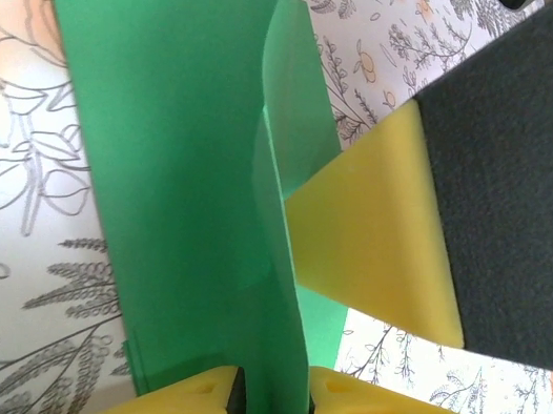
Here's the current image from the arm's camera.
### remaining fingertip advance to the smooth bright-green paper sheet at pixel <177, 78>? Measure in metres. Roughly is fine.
0.04 m

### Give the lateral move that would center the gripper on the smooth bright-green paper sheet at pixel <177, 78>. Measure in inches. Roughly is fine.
Left 1 in

